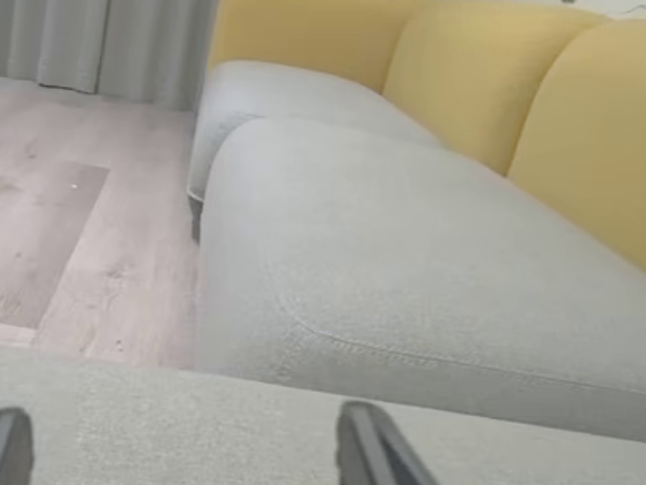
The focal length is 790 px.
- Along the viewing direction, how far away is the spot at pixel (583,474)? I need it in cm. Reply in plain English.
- From the viewpoint of this photo, the spot at pixel (583,474) is 46.2 cm away.
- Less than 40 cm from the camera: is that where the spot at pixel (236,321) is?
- Nope.
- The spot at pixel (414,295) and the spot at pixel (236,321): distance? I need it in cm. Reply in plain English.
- In the real scene, the spot at pixel (414,295) and the spot at pixel (236,321) are separated by 17.7 cm, point to point.
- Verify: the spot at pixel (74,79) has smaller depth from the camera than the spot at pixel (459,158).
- Nope.
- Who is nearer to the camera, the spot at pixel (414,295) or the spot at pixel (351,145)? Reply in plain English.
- From the camera's viewpoint, the closer of the spot at pixel (414,295) and the spot at pixel (351,145) is the spot at pixel (414,295).
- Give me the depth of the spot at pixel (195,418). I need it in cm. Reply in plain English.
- From where the picture was taken, the spot at pixel (195,418) is about 42.2 cm away.
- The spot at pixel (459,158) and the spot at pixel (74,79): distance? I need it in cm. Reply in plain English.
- Straight-line distance, the spot at pixel (459,158) to the spot at pixel (74,79): 262.8 cm.
